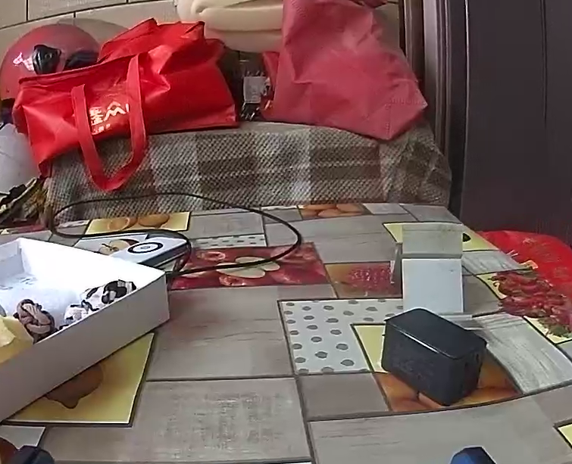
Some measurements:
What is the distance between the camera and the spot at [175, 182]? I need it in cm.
81.0
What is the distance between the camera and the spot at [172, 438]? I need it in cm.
23.9
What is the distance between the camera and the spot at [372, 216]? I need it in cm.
65.6
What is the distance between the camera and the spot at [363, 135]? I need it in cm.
77.5
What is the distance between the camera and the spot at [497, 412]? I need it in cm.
26.2
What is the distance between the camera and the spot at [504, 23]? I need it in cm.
74.3
